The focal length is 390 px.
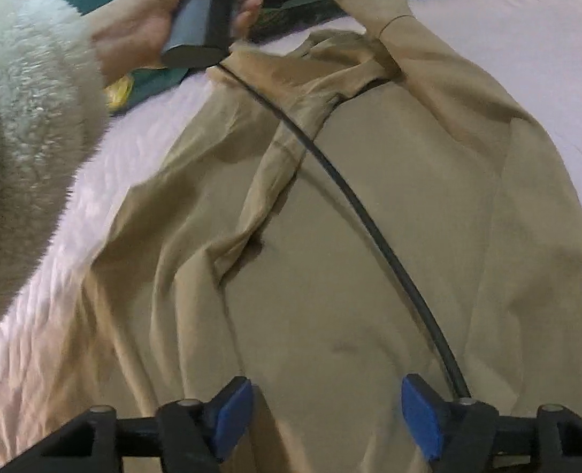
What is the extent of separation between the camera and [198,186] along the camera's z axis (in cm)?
26.6

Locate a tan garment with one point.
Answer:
(359, 251)

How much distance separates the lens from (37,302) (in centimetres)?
31.1

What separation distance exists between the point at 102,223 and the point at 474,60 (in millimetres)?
390

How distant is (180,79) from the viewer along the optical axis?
0.685 metres

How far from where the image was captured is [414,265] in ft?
0.533

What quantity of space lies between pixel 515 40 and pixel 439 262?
34.2cm

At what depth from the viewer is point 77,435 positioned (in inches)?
2.92

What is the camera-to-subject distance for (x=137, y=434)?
0.254 ft

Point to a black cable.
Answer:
(375, 230)

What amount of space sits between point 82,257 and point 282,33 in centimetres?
58.8

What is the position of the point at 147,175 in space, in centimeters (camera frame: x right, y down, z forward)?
(-15.2, -6.7, 40.3)

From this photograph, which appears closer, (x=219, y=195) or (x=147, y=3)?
(x=147, y=3)

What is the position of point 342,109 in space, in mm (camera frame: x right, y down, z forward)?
(36, -93, 280)

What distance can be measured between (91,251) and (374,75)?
281 millimetres

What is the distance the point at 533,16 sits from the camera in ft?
1.303

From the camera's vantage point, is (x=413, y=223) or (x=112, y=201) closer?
(x=413, y=223)

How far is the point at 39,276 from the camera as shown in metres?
0.352
